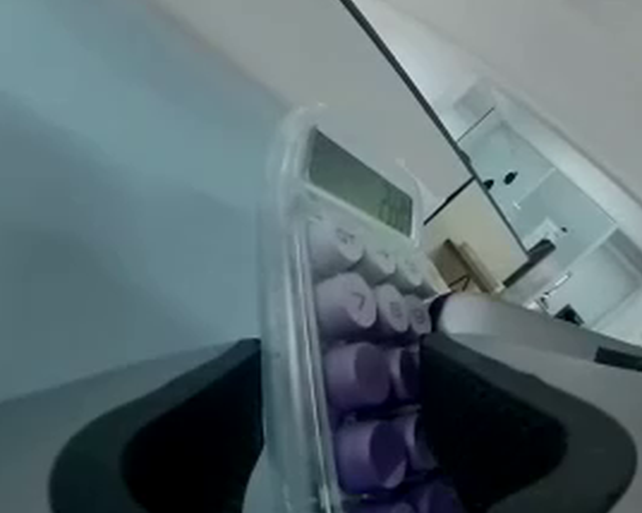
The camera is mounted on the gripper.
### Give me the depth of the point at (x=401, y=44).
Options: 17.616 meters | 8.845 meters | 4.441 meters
4.441 meters

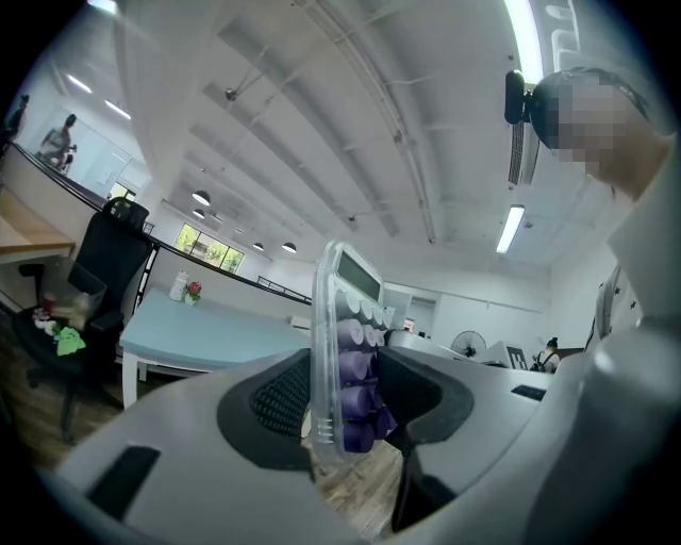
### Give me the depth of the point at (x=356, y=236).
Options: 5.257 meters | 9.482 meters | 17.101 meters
5.257 meters

